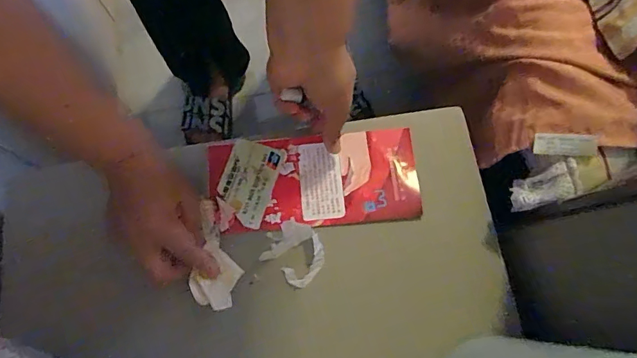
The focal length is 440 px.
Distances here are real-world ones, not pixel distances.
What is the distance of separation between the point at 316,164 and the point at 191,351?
215 mm

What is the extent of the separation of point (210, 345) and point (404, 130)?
0.28m

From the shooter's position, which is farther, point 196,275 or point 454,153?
point 454,153

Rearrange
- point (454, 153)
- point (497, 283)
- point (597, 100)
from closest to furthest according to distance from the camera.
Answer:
point (597, 100) < point (497, 283) < point (454, 153)

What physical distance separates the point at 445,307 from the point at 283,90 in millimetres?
256

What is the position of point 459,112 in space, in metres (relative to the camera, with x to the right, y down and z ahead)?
(0.150, -0.071, 0.467)

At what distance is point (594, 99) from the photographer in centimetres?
37.9

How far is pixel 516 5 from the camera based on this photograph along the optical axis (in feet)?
1.48

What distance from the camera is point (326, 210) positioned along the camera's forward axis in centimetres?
43.1

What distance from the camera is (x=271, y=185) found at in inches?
17.34

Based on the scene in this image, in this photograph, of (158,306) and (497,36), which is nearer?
(158,306)

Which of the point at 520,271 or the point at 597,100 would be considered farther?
the point at 520,271

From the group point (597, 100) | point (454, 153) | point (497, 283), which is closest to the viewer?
point (597, 100)

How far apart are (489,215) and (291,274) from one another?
20.5 cm

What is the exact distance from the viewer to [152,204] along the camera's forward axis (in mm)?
413

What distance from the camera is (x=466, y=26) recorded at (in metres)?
0.49

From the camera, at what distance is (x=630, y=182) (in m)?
0.35

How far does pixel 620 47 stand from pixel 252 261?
0.38 meters

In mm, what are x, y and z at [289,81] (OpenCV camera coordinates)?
(-25, -85, 384)

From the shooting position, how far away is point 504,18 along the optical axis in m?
0.46

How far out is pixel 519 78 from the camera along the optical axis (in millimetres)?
421

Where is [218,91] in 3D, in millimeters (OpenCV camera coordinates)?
(-209, -183, 911)

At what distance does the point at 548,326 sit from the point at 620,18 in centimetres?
28.0
